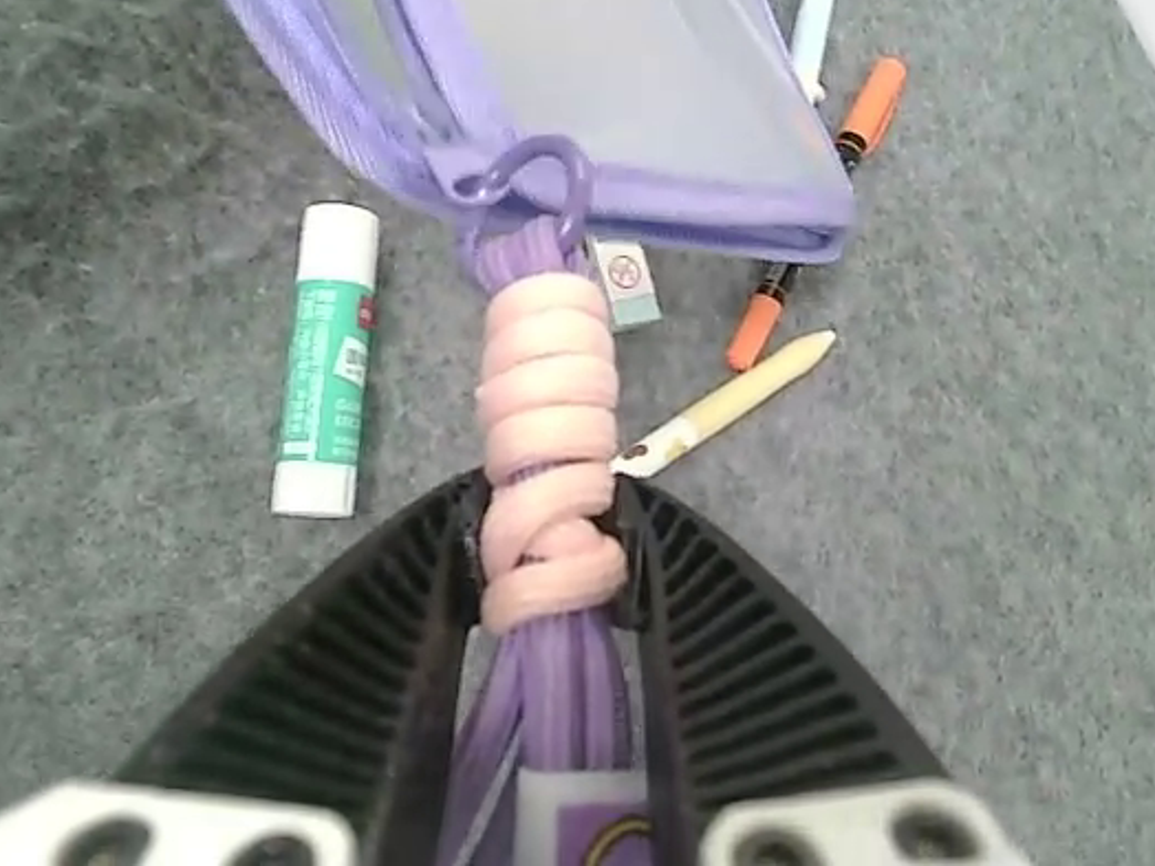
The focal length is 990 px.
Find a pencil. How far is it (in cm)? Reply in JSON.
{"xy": [728, 406], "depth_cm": 31.1}
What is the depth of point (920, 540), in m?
0.342
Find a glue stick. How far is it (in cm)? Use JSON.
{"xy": [325, 362], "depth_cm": 25.0}
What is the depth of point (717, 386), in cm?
32.0
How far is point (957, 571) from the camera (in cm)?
34.6
